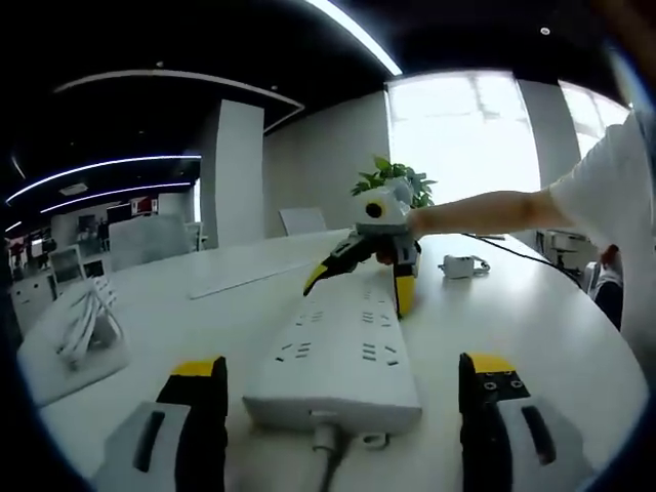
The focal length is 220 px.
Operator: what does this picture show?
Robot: a gripper camera's view of a white table in an office, where someone's handheld gripper is reaching over a power strip.
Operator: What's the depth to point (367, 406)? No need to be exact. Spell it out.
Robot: Eight centimetres.
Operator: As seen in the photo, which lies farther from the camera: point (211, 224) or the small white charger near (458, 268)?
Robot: Point (211, 224).
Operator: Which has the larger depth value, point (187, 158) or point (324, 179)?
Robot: Point (187, 158).
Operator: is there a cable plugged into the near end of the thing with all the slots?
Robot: yes, a cable comes out of its near end.
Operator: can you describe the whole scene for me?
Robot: it's a wide fisheye view of an office with a white table, bright windows and strip lights on a dark ceiling. a long white power strip lies on the table between the camera's own gripper fingers, and an arm reaches in from the right with another gripper that has yellow-tipped fingers. there's also a green plant behind it and a small white adapter on the table.
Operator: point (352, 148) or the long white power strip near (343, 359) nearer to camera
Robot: The long white power strip near (343, 359).
